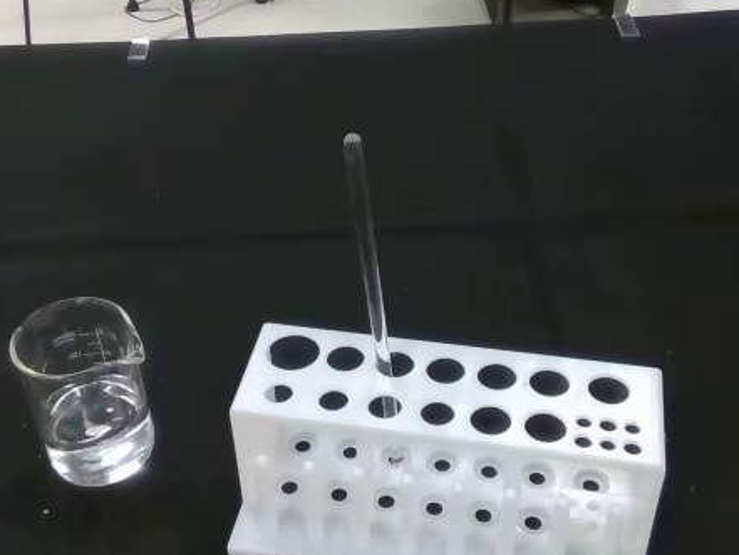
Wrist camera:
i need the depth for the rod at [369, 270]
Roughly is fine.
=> 51 cm
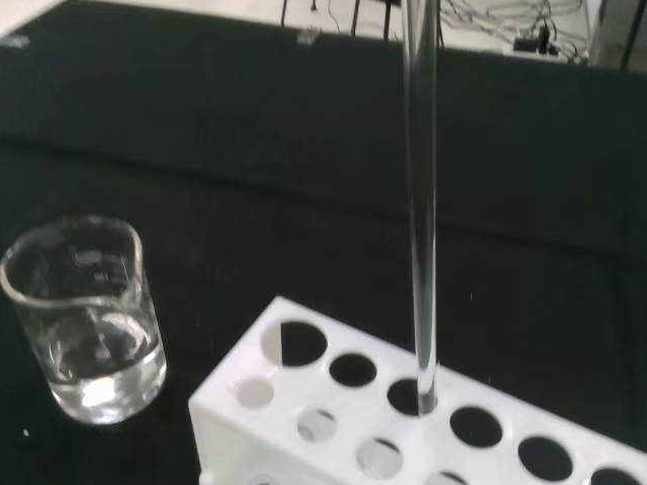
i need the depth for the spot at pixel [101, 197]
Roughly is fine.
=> 51 cm
